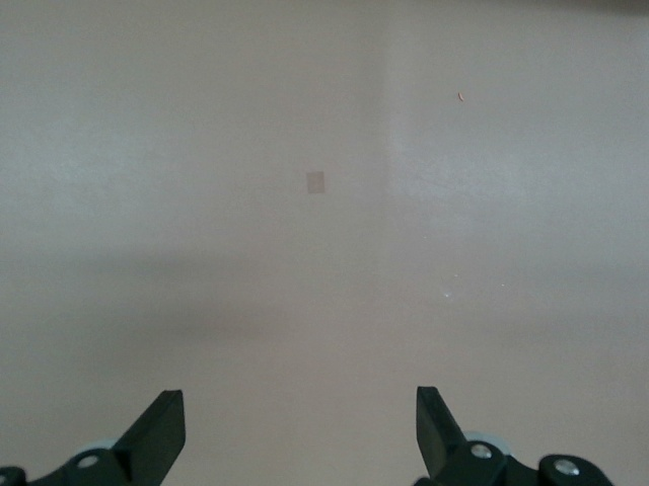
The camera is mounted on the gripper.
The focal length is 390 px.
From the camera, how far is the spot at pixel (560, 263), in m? 0.563
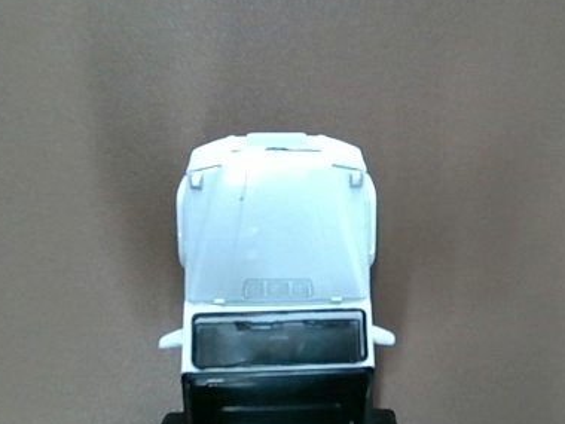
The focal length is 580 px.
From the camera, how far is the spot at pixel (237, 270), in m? 0.132
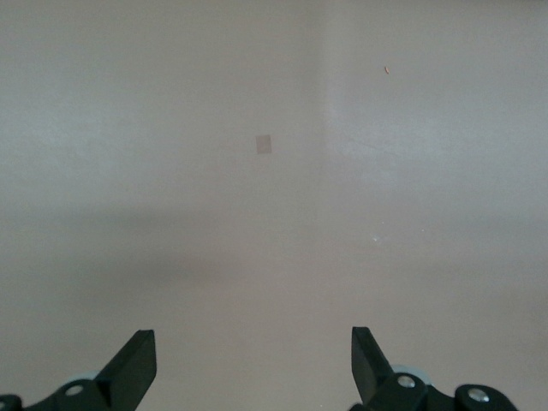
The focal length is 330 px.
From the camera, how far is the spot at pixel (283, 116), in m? 0.533
